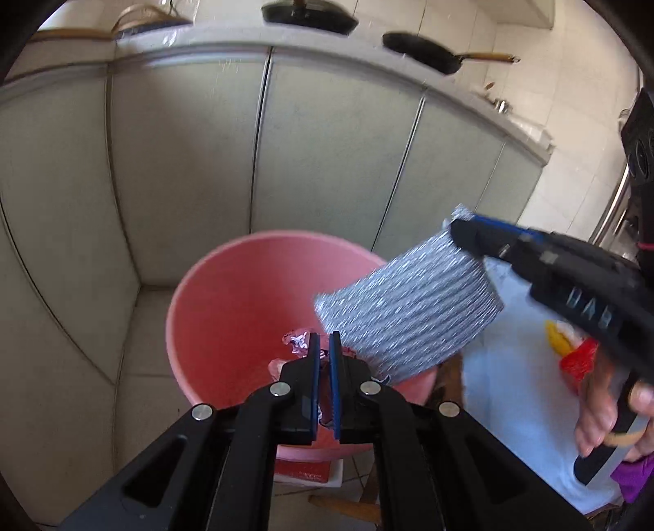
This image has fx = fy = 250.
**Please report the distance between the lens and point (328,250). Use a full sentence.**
In this image, the depth of point (328,250) is roughly 28.0 cm.

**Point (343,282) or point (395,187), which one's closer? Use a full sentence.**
Between point (395,187) and point (343,282), the one that comes first in depth is point (343,282).

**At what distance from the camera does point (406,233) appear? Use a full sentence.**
Along the camera's viewing axis, point (406,233) is 82.4 cm out.

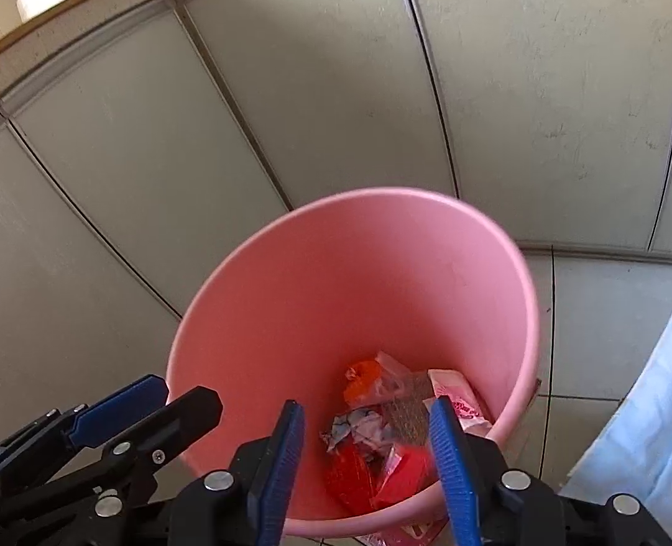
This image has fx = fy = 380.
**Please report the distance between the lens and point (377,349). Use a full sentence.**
In this image, the depth of point (377,349) is roughly 37.1 cm.

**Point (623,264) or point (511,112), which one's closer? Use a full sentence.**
Between point (511,112) and point (623,264), the one that comes first in depth is point (511,112).

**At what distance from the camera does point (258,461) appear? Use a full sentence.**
Along the camera's viewing axis, point (258,461) is 8.5 cm out.

